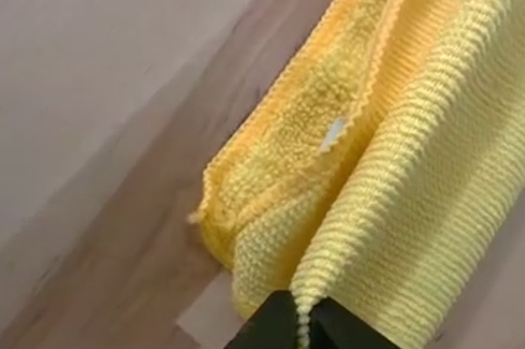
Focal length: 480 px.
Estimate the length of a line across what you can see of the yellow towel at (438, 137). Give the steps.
Actual span ~ 7.4 cm
Edge pixels: (299, 51), (519, 188)
Apparent span = sqrt((519 - 299)**2 + (188 - 51)**2) = 259 px
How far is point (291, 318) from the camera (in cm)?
8.8
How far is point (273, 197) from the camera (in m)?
0.122
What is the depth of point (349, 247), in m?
0.111
